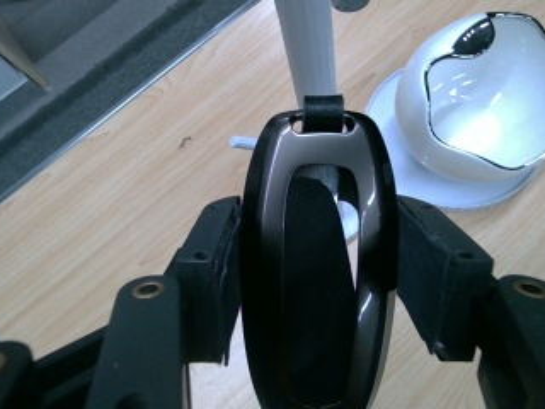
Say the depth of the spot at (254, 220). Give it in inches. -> The camera is 3.7 inches from the spot at (254, 220).
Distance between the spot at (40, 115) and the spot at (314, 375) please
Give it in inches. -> Around 58.8 inches, point to point.
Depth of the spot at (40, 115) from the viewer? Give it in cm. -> Roughly 129.1 centimeters.
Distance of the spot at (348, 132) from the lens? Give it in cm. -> I'd say 9.7 centimeters.
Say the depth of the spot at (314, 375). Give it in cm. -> Around 9.3 centimeters.
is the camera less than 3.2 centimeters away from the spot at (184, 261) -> No
